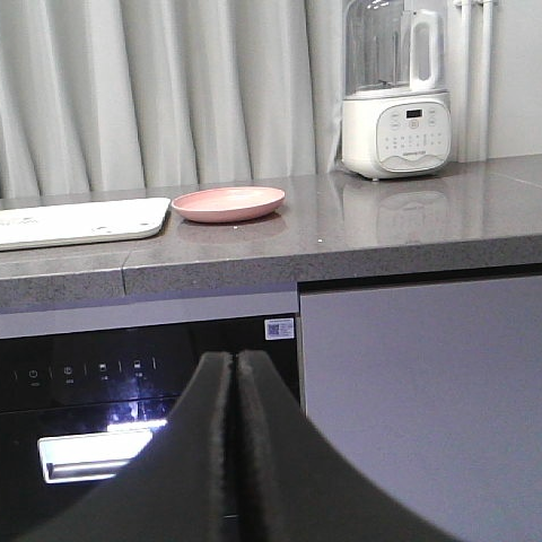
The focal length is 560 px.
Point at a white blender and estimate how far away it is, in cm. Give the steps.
Pixel: (395, 115)
Endpoints: (346, 89), (445, 89)
Size in pixels = 445 - 346 = 99 px
Actual size ≈ 21.1 cm
Distance from the camera = focal length · actual size / size in pixels = 560 · 21.1 / 99 = 119.4 cm
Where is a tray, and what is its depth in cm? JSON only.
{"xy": [141, 223], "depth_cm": 94.9}
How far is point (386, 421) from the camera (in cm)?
81.4
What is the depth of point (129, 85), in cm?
127.3
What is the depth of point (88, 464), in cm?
82.8
